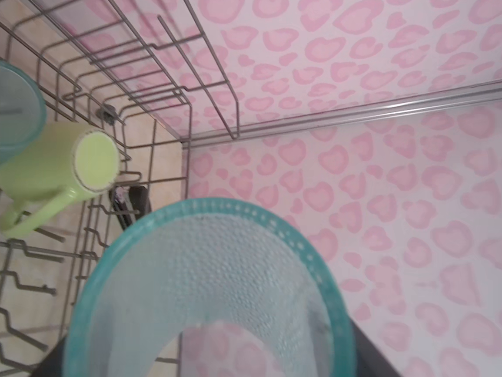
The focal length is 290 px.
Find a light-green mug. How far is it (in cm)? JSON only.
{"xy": [65, 169], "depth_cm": 25.7}
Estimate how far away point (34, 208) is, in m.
0.290
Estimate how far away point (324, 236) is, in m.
0.707
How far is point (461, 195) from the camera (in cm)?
64.1
